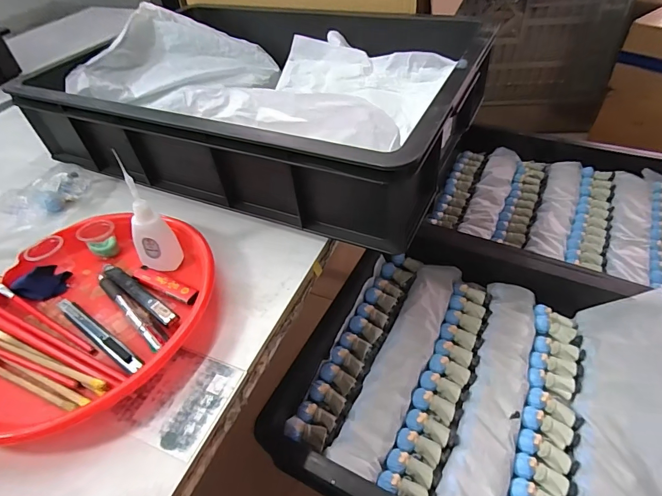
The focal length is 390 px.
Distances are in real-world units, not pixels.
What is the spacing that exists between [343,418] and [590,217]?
61.8cm

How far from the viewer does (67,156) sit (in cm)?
63.5

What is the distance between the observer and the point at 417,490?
42.4cm

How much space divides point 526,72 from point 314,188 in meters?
1.730

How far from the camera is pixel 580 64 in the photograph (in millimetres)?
1632

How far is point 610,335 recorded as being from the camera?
0.511 meters

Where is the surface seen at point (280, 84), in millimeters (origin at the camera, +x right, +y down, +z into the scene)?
(-81, -261, 635)

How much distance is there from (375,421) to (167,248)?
0.317 meters

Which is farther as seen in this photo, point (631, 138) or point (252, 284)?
point (631, 138)

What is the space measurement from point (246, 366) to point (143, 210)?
18.8 cm

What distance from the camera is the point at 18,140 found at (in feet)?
2.376

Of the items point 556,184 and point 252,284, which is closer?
point 252,284

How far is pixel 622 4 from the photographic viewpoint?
145.3 cm

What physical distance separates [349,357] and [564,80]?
1.749m

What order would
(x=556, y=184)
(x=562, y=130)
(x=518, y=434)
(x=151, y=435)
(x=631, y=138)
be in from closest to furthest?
(x=151, y=435), (x=518, y=434), (x=556, y=184), (x=631, y=138), (x=562, y=130)

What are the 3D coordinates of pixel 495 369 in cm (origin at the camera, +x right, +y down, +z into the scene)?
(21.5, 15.9, 50.8)

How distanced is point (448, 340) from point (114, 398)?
41.8 centimetres

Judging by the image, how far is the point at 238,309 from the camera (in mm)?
396

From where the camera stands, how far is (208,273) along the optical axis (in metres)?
0.392

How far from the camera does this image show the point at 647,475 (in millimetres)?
406

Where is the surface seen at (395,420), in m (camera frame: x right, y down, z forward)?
(0.079, 0.211, 0.479)

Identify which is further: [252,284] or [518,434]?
[518,434]

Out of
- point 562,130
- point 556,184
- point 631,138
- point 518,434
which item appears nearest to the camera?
point 518,434
